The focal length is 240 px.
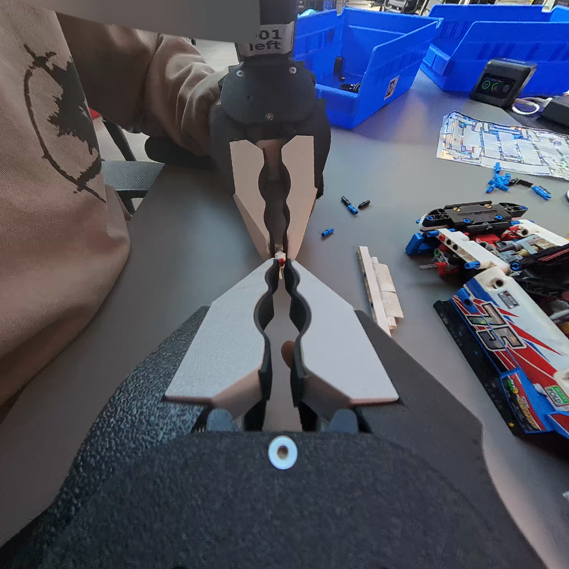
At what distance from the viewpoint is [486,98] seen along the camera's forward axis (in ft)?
1.539

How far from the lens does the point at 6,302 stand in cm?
14.4

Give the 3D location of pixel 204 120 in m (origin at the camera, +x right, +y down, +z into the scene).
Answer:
(-0.093, -0.188, 0.276)

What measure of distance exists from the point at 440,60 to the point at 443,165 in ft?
1.100

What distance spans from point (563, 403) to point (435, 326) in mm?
77

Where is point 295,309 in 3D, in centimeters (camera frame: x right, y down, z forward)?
(0.5, 1.1, 10.9)

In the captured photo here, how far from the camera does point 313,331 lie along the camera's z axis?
3.32 inches

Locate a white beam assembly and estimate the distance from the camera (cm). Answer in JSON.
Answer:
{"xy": [381, 292], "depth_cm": 20.8}

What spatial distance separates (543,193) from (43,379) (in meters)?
0.534

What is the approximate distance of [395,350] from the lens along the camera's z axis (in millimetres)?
78

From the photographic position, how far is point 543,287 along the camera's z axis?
150mm

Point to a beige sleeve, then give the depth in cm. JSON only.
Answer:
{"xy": [180, 87], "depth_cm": 27.2}

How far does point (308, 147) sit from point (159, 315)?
0.179 m

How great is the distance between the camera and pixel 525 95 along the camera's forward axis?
19.96 inches

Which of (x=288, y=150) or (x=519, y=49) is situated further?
(x=519, y=49)

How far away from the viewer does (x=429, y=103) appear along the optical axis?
0.473 m

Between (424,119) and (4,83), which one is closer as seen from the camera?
(4,83)

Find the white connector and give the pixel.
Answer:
[279, 254]

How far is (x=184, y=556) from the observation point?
0.038m

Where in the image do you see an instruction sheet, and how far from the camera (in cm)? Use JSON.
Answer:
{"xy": [500, 143], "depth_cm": 37.7}
